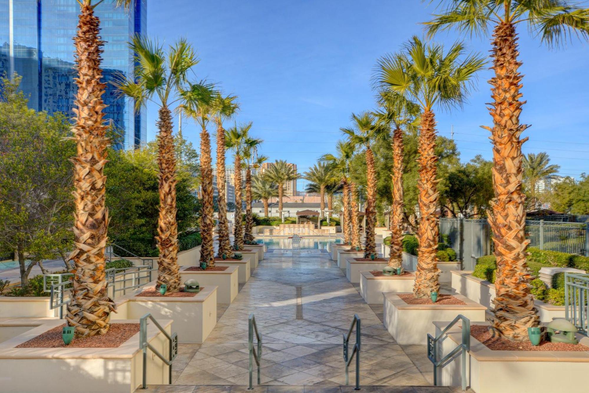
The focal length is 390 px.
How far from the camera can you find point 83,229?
6.51m

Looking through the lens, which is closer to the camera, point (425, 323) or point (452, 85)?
point (425, 323)

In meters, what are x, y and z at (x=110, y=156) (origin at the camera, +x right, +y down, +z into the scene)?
(-6.39, -1.39, 13.67)

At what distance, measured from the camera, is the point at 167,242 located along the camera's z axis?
409 inches

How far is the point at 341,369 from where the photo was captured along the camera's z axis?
7.24 m

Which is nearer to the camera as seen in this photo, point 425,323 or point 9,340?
point 9,340

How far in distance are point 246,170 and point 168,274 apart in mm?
16805

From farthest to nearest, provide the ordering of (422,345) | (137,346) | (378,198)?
(378,198) > (422,345) > (137,346)

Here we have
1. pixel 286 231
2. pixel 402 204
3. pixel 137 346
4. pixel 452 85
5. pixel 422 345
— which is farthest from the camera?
pixel 286 231

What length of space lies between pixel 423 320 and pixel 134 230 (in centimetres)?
1271

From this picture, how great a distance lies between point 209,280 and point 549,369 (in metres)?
10.0

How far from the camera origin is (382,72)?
1103cm

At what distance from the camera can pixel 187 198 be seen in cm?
2156

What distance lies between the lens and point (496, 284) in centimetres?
674

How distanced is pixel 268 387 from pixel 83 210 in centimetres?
414

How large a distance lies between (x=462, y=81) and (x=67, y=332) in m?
10.6

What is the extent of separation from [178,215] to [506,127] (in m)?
17.9

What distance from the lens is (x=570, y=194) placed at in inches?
1453

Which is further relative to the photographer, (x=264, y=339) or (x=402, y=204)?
(x=402, y=204)

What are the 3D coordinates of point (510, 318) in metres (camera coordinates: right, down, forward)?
(3.46, 1.96, 6.30)

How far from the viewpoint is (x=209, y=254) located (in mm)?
14281

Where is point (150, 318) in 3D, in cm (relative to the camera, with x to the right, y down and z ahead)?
(-253, 213, 688)

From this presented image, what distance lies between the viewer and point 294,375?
274 inches
